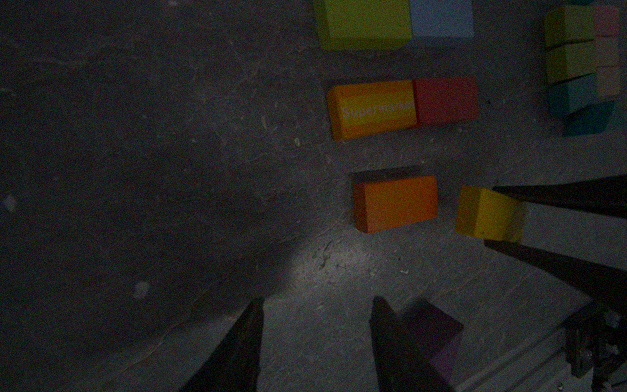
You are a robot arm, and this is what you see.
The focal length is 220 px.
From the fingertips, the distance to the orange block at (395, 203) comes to 8 centimeters.
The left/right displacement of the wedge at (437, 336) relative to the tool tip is 9 centimeters to the right.
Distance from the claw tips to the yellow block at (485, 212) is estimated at 12 centimeters.
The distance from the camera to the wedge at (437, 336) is 16 centimeters.
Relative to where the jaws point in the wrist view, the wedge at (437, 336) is 7 centimeters down.
